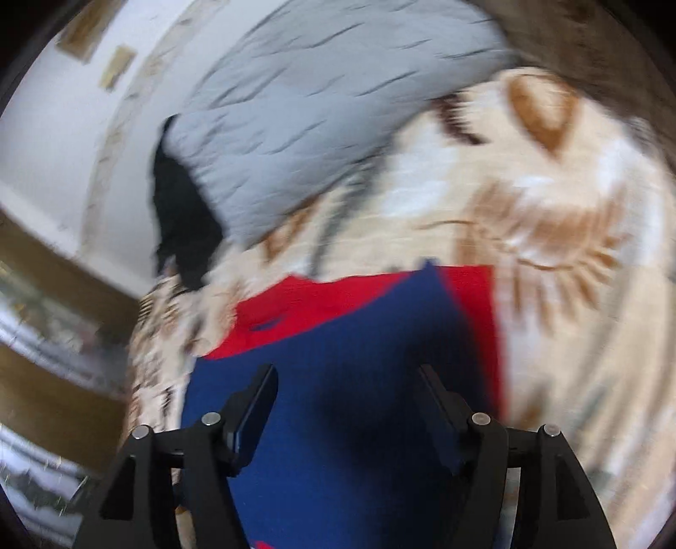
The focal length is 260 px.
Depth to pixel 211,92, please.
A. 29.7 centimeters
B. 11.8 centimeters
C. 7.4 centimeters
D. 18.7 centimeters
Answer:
A. 29.7 centimeters
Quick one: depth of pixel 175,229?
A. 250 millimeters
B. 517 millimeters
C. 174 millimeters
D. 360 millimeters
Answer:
B. 517 millimeters
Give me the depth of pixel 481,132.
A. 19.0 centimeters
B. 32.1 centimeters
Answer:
A. 19.0 centimeters
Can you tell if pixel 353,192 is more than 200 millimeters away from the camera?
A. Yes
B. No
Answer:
A. Yes
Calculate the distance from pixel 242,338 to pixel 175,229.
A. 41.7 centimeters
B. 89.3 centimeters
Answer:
A. 41.7 centimeters
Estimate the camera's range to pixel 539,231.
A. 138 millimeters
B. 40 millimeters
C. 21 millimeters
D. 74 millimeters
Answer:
A. 138 millimeters
